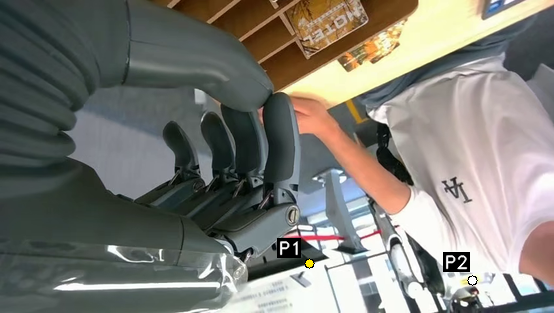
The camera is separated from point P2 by 76.8 in.
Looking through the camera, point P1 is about 45.3 in away.
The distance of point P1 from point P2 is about 60.3 in.
